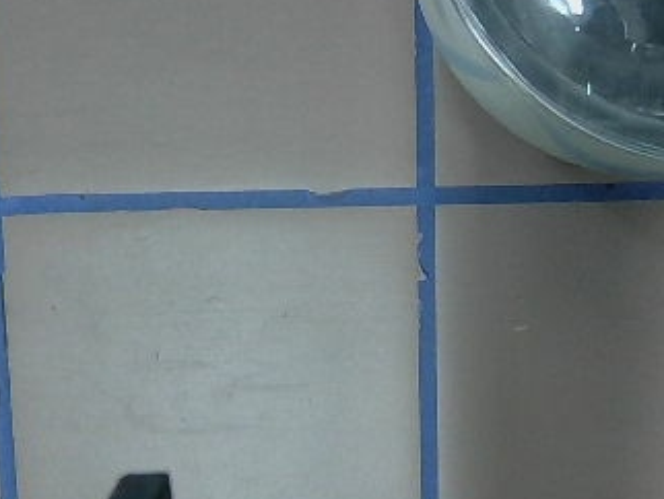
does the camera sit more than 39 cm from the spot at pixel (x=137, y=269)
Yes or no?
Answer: yes
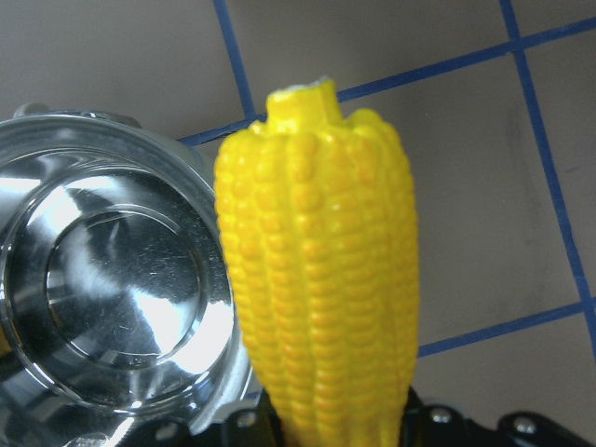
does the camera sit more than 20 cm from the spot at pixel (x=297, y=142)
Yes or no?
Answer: no
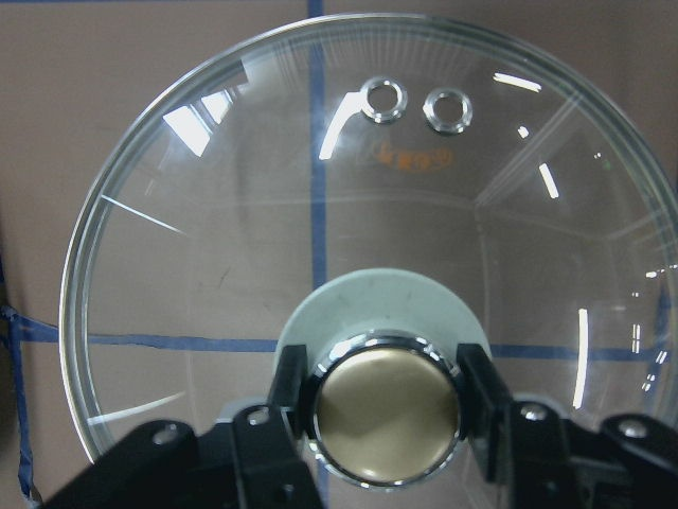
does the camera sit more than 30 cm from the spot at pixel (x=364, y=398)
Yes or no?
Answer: no
